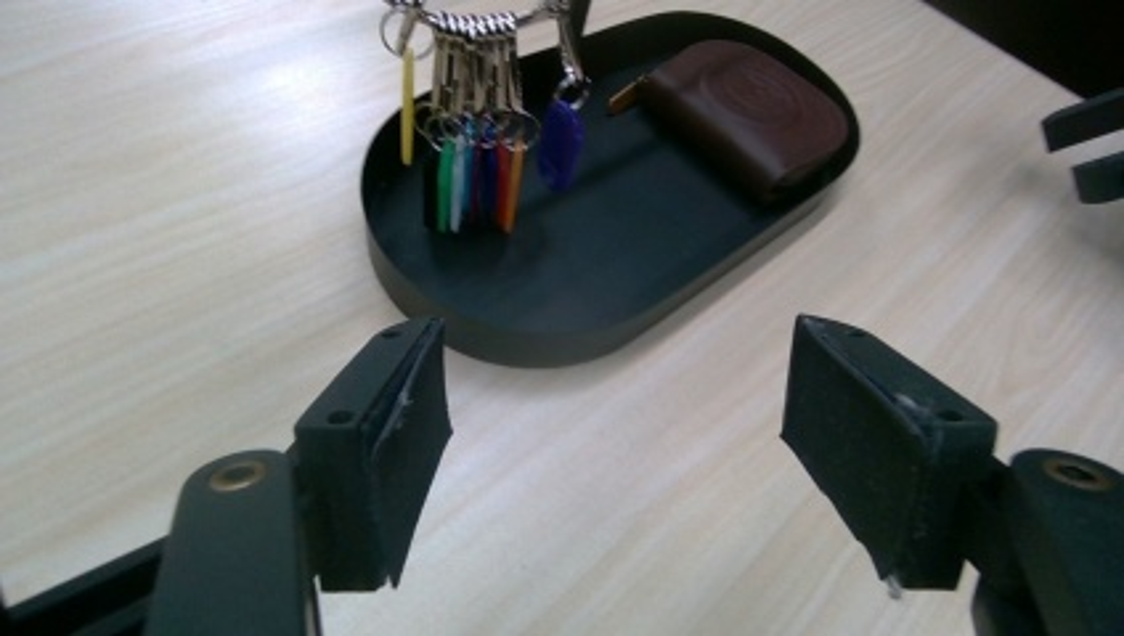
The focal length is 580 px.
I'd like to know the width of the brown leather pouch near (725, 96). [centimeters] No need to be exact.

10 centimeters wide.

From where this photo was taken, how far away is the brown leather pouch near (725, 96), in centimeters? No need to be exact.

The depth is 32 centimeters.

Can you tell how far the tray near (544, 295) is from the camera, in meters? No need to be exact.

The camera is 0.26 meters from the tray near (544, 295).

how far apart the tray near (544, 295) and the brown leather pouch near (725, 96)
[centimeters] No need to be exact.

About 16 centimeters apart.

